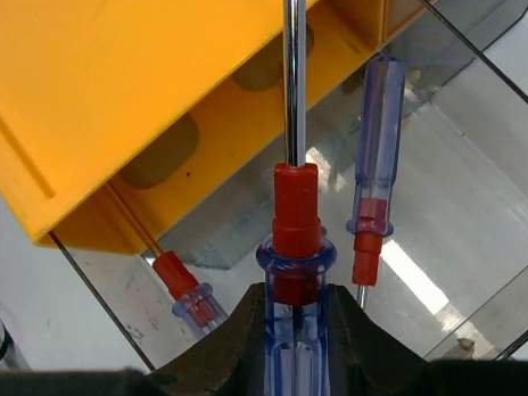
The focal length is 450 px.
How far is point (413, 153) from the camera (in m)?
0.374
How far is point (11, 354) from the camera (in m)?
0.404
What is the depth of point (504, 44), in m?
0.377
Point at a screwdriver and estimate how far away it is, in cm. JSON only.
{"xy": [376, 170], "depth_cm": 19.5}
